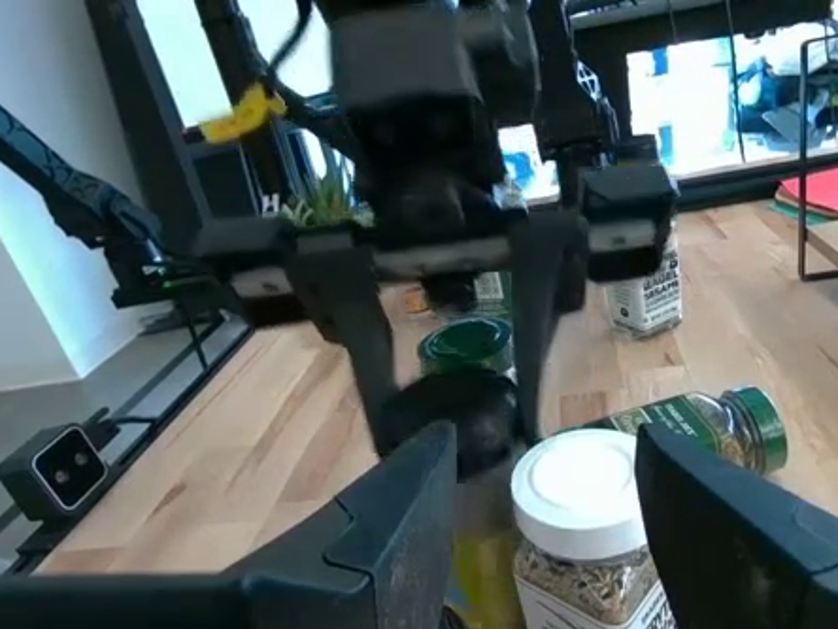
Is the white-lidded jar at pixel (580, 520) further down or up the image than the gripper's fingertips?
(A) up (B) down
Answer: B
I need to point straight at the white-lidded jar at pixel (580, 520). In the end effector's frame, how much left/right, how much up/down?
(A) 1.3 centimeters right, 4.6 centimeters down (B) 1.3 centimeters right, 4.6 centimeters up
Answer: A
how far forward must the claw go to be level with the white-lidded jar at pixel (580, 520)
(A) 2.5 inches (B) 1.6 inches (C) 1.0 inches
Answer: B
